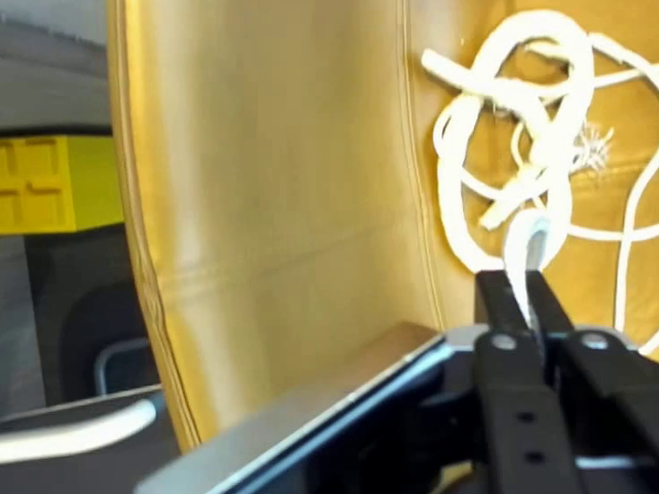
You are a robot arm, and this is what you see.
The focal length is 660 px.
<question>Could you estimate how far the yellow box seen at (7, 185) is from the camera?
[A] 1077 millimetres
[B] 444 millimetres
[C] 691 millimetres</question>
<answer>[A] 1077 millimetres</answer>
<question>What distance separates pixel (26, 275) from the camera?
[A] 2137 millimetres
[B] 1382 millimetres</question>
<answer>[B] 1382 millimetres</answer>
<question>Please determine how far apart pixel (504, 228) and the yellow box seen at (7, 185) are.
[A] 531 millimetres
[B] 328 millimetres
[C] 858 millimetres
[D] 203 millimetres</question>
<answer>[C] 858 millimetres</answer>
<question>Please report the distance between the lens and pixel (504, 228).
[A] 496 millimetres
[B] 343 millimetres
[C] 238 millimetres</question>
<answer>[A] 496 millimetres</answer>
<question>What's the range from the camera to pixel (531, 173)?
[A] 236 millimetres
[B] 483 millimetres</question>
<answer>[B] 483 millimetres</answer>
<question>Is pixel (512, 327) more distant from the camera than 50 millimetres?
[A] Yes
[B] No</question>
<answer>[A] Yes</answer>
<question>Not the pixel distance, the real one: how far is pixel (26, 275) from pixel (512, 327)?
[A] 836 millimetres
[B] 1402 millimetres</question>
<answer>[B] 1402 millimetres</answer>
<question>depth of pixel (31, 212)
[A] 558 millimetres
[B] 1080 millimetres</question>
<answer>[B] 1080 millimetres</answer>
